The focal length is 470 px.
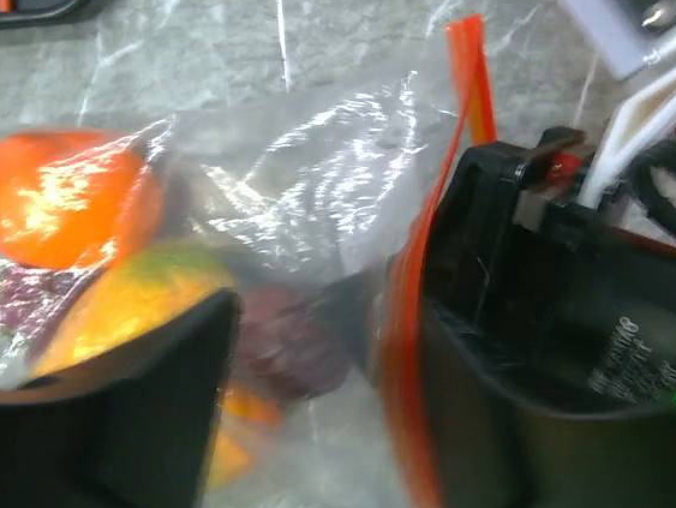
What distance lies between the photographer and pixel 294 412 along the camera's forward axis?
0.294 metres

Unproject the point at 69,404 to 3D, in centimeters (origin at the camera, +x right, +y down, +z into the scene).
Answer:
(-3.4, 1.9, 5.9)

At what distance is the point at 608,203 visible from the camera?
0.124 meters

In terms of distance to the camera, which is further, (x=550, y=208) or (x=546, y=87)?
(x=546, y=87)

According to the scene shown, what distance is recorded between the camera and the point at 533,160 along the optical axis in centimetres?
12.1

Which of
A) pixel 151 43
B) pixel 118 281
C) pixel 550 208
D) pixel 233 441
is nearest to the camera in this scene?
pixel 550 208

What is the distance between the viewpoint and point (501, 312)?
139mm

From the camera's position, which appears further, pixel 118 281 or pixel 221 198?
pixel 221 198

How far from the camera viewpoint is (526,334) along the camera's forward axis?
0.445 feet

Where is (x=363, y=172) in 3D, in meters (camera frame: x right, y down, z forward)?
(0.016, -0.050, 0.288)

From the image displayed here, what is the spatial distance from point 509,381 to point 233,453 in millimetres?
214

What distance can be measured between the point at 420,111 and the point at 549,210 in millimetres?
189

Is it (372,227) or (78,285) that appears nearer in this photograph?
(78,285)

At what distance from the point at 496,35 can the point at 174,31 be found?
0.648 feet

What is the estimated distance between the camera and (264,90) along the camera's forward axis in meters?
0.284

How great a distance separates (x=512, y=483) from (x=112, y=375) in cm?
6.4

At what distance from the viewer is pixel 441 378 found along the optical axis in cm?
10.3

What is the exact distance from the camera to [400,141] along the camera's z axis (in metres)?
0.289

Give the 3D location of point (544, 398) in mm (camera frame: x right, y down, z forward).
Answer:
(32, 22, 71)

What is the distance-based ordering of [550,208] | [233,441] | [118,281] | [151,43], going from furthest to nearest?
[151,43] > [233,441] > [118,281] > [550,208]

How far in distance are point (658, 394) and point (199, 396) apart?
0.116 metres

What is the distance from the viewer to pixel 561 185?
0.124 meters

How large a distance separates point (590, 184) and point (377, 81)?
0.628 feet
